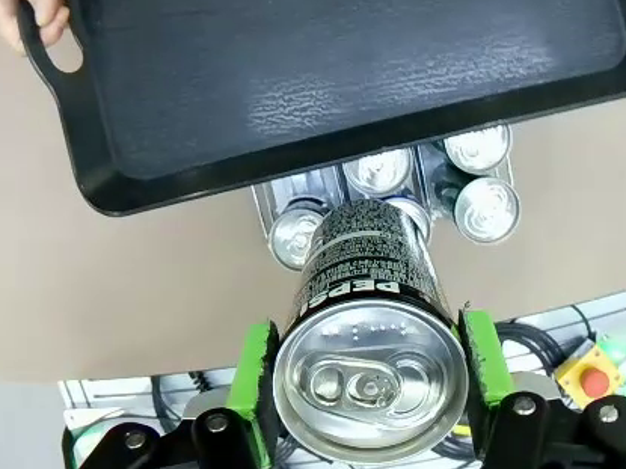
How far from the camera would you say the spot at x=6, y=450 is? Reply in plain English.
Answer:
174.7cm.
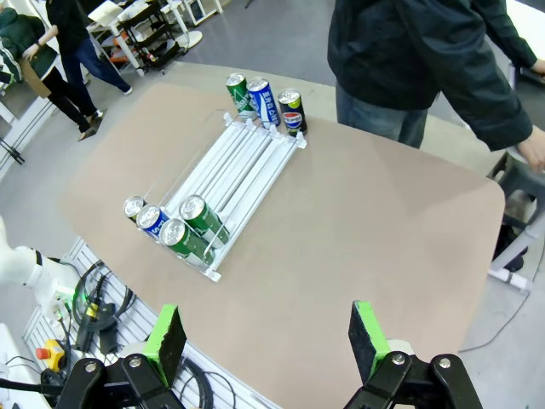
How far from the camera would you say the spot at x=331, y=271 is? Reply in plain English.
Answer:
55.8cm.
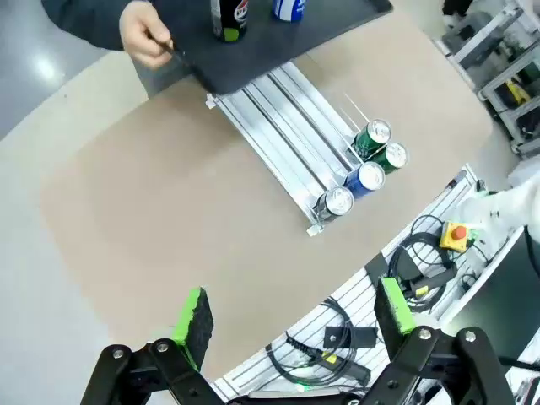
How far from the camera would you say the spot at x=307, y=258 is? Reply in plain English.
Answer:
63.4cm.
